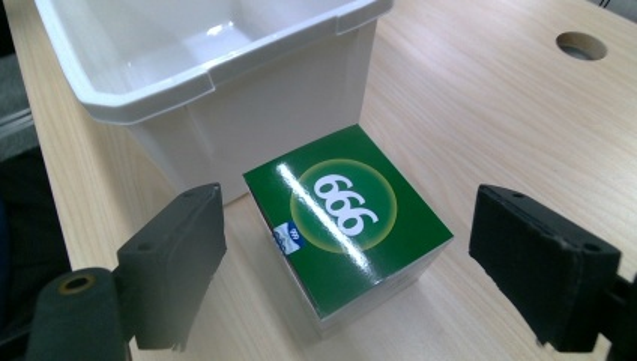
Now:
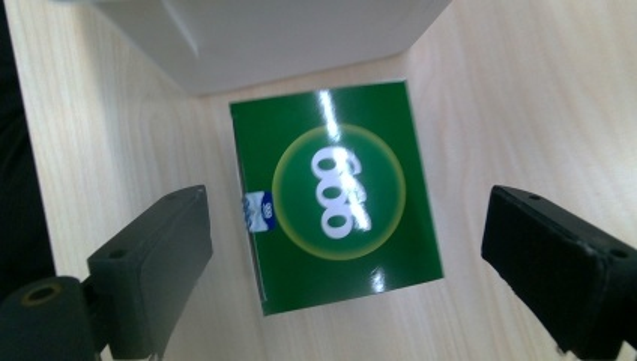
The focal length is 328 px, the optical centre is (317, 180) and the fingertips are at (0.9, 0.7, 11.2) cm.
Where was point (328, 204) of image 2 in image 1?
[339, 213]
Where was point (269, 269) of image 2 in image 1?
[311, 278]
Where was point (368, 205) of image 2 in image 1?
[368, 204]
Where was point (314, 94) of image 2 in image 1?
[299, 149]
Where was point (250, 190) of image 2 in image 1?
[276, 225]
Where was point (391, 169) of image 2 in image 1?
[374, 177]
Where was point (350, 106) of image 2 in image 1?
[328, 147]
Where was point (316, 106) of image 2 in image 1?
[303, 155]
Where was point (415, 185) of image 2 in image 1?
[397, 181]
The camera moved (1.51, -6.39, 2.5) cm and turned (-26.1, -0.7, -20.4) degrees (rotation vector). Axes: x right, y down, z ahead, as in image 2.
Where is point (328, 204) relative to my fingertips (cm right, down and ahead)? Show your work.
Same point in image 1: (339, 213)
Lens distortion: small
With the camera's turn undone = (339, 213) rotated by (26.1, 0.7, 20.4) degrees = (358, 69)
Parallax in y = 69 - 204 = -135 px
Pixels from centre = 69 - 180 = -111 px
Depth = (focal length × move down - pixels from centre × move ahead) / parallax = (328 × (-6.39) - (-111) × 2.5) / (-135) = (-2095.92 - (-277.5)) / (-135) = -1818.42 / (-135) = 13.5 cm
Right of the camera = (x - centre x) × depth / focal length = (328 - 317) × 13.5 / 328 = 0.5 cm
Down from the camera = (y - centre y) × depth / focal length = (204 - 180) × 13.5 / 328 = 1.0 cm
Offset = (right, down, depth) - fingertips = (0.5, 1.0, 13.5) - (0.9, 0.7, 11.2) = (-0.4, 0.3, 2.3) cm
Between the fingers? no
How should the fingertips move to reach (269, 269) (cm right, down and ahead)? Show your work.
Same point in image 1: (311, 278)
Lens distortion: small
With the camera's turn undone = (311, 278) rotated by (26.1, 0.7, 20.4) degrees = (309, 121)
Parallax in y = 121 - 269 = -148 px
Pixels from centre = 121 - 180 = -59 px
Depth = (focal length × move down - pixels from centre × move ahead) / parallax = (328 × (-6.39) - (-59) × 2.5) / (-148) = (-2095.92 - (-147.5)) / (-148) = -1948.42 / (-148) = 13.2 cm
Right of the camera = (x - centre x) × depth / focal length = (269 - 317) × 13.2 / 328 = -1.9 cm
Down from the camera = (y - centre y) × depth / focal length = (269 - 180) × 13.2 / 328 = 3.6 cm
Offset = (right, down, depth) - fingertips = (-1.9, 3.6, 13.2) - (0.9, 0.7, 11.2) = (-2.8, 2.9, 2.0) cm
Between the fingers? no
